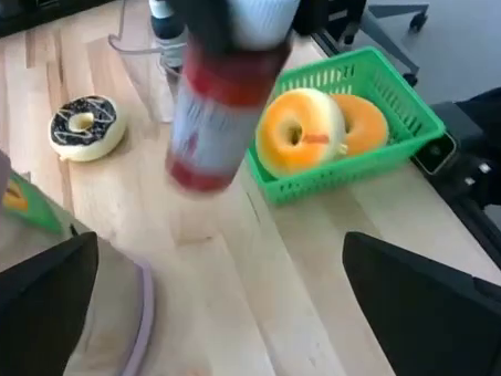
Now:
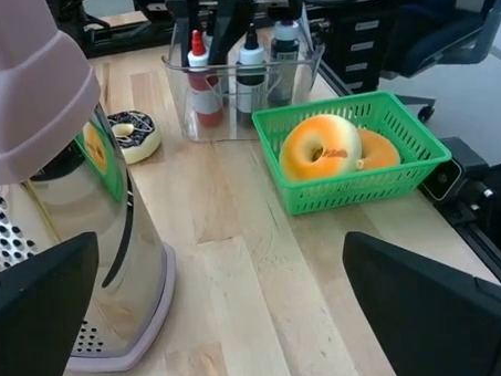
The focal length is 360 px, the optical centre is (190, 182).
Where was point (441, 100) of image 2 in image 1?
[434, 5]
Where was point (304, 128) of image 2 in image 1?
[280, 108]
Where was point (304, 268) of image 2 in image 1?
[289, 266]
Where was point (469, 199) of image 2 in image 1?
[464, 172]
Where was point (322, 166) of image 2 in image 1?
[302, 153]
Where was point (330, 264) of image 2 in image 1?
[315, 259]
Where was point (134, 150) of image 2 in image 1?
[96, 146]
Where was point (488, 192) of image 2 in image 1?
[484, 168]
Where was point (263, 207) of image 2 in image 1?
[243, 197]
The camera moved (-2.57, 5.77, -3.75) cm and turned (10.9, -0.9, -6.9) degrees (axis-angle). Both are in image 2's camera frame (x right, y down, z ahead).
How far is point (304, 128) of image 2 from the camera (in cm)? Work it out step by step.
In image 1: (280, 108)
Lens distortion: small
Without the rotation = (280, 108) rotated by (-10.9, 0.9, 6.9) degrees = (288, 189)
Shift in y = 189 - 128 = 61 px
Pixels from centre = 189 - 182 = 7 px
Depth = (focal length * move down - pixels from centre * move ahead) / shift = (360 * 5.77 - 7 * (-3.75)) / 61 = (2077.2 - (-26.25)) / 61 = 2103.45 / 61 = 34.5 cm
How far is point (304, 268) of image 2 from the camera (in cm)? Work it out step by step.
In image 1: (289, 266)
Lens distortion: small
Without the rotation = (289, 266) rotated by (-10.9, 0.9, 6.9) degrees = (286, 356)
Shift in y = 356 - 268 = 88 px
Pixels from centre = 356 - 182 = 174 px
Depth = (focal length * move down - pixels from centre * move ahead) / shift = (360 * 5.77 - 174 * (-3.75)) / 88 = (2077.2 - (-652.5)) / 88 = 2729.7 / 88 = 31.0 cm
